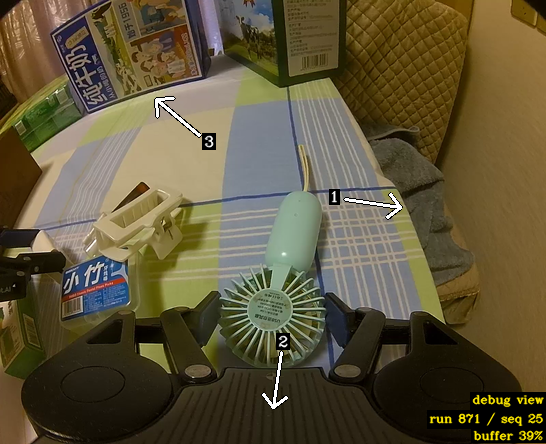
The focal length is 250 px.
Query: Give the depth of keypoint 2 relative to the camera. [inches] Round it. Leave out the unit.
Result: 2
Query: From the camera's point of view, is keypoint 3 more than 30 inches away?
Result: no
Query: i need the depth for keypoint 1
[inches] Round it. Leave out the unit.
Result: 8
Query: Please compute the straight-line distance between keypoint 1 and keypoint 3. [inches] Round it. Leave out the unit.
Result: 17
